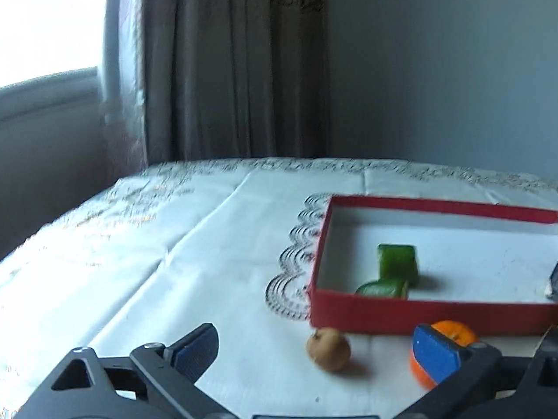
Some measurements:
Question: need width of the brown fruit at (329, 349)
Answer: 2.9 centimeters.

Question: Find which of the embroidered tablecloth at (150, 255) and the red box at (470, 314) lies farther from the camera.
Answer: The embroidered tablecloth.

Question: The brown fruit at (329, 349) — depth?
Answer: 18.2 centimeters.

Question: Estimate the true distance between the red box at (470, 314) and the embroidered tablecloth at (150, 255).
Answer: 30.6 centimeters.

